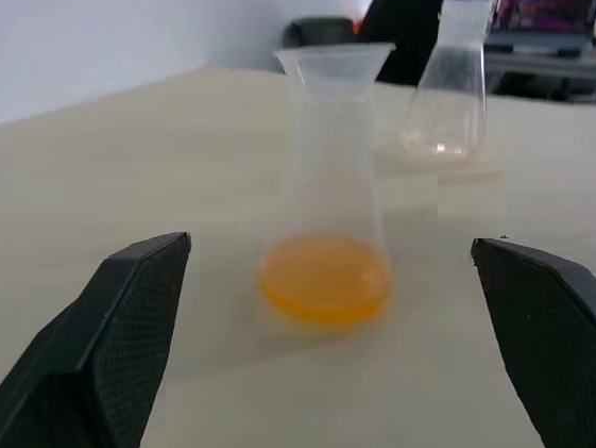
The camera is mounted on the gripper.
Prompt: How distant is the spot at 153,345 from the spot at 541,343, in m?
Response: 0.071 metres or so.

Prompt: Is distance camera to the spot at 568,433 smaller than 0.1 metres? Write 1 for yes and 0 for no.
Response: 1

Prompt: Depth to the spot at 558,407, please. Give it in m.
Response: Maybe 0.069 metres.

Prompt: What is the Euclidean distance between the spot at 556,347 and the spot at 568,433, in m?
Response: Estimated: 0.014 metres.

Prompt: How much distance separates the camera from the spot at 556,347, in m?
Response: Its depth is about 0.070 metres.

